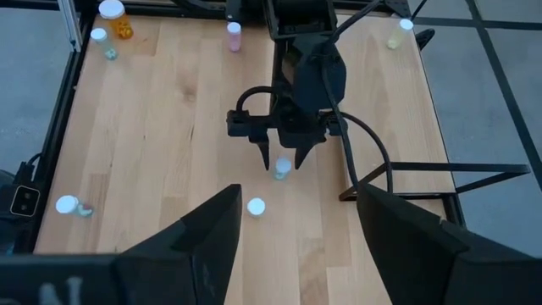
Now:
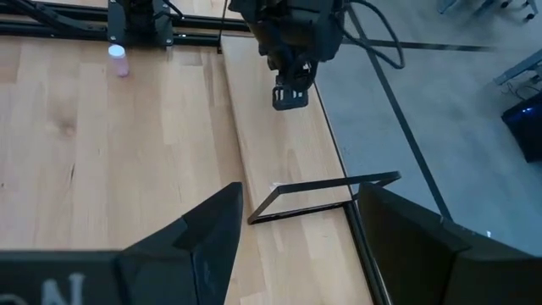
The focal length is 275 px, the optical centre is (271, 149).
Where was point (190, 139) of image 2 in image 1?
hidden
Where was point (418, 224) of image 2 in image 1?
on the gripper
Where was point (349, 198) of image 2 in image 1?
[451, 190]
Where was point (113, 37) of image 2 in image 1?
[229, 16]
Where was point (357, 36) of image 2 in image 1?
[470, 17]
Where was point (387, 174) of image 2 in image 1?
[511, 165]
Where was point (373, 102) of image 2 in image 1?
[481, 94]
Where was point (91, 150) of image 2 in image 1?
[206, 115]
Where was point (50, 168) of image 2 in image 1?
[176, 127]
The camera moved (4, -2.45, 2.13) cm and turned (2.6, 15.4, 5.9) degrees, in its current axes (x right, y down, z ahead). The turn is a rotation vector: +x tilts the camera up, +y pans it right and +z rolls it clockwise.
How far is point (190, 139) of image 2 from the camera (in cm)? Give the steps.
In image 1: hidden, so can't triangulate
Depth by eye: about 53.1 cm
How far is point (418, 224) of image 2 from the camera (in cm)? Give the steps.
In image 1: it moves with the camera, so can't triangulate
Depth by eye: about 6.9 cm
